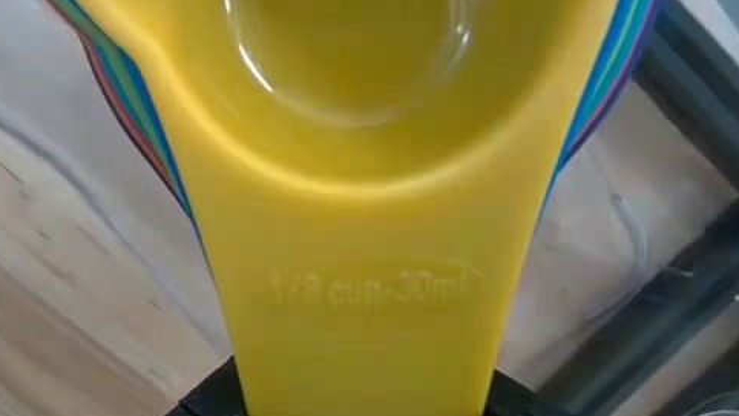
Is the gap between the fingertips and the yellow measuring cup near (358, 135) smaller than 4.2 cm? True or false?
False.
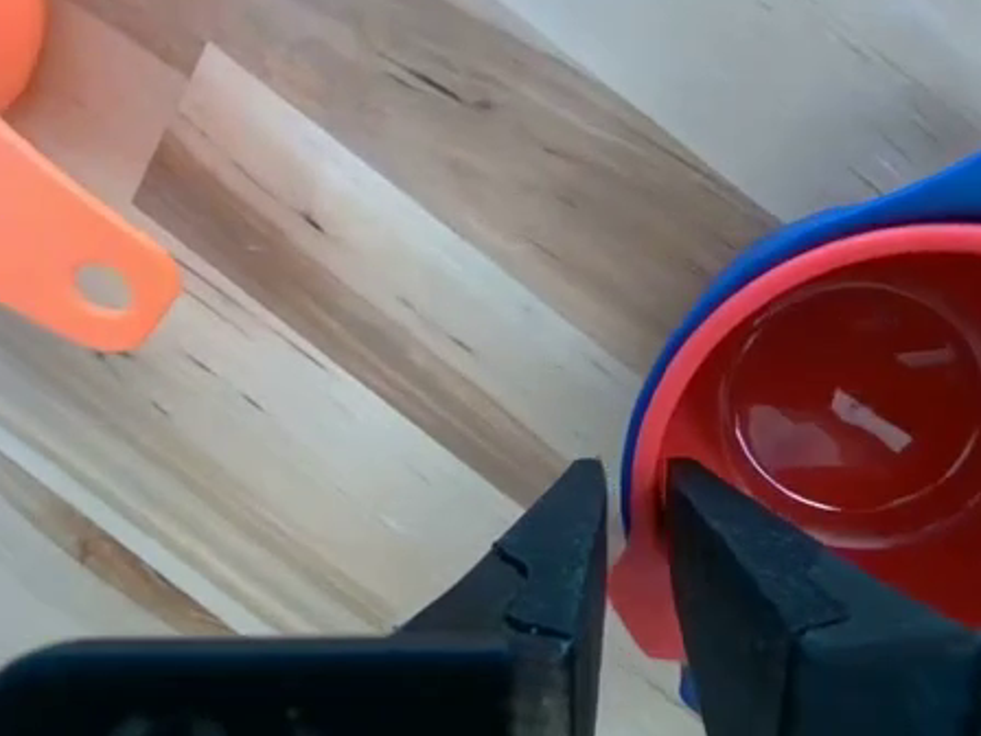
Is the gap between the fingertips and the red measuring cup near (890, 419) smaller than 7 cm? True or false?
True.
